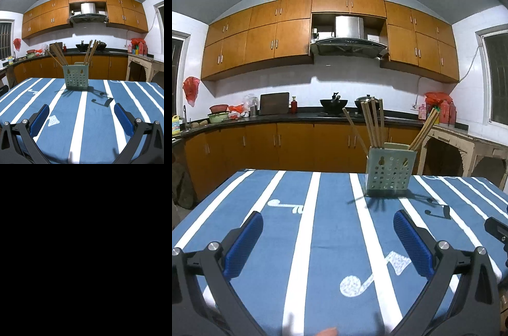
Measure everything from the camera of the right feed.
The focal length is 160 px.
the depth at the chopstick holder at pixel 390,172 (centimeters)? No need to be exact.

42 cm

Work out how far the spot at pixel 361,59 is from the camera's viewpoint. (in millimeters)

1756 mm

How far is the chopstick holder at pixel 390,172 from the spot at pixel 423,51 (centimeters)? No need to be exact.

199 cm

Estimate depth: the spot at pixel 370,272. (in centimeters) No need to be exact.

22 cm

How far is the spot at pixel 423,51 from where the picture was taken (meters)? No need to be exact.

1.39 m

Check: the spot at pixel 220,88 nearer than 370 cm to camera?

yes

